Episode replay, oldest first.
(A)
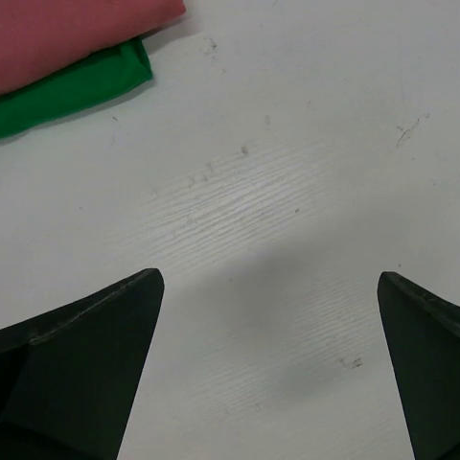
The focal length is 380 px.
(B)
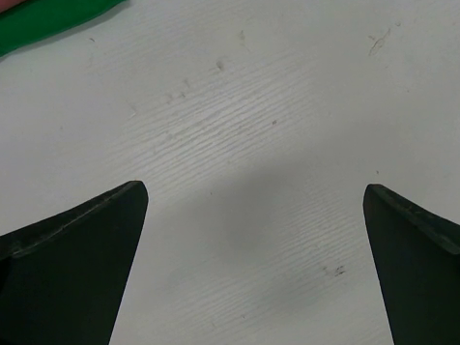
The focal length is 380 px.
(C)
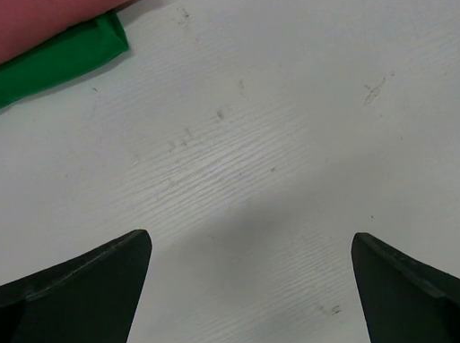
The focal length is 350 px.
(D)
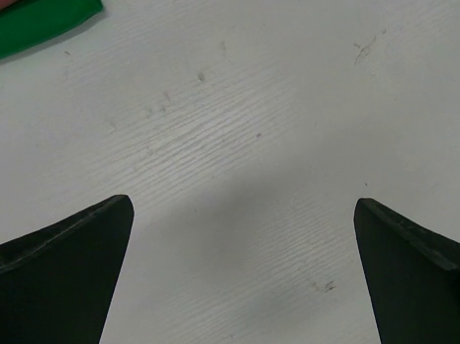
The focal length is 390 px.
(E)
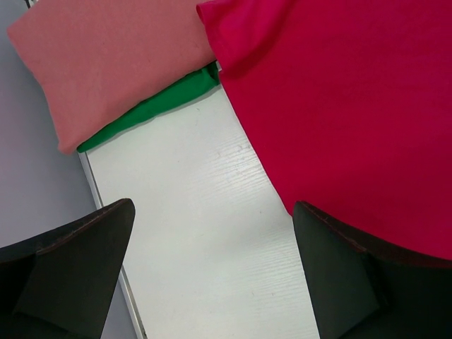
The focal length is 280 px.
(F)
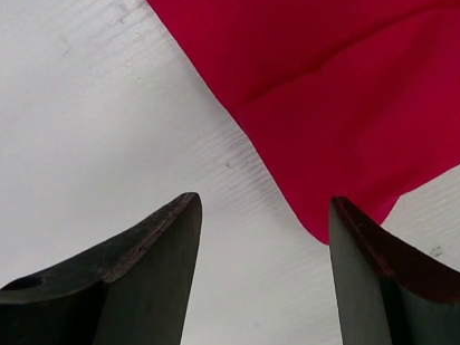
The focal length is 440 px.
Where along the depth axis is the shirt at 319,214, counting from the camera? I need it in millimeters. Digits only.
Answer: 212
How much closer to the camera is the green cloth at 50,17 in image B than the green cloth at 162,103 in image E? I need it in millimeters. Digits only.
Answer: 79
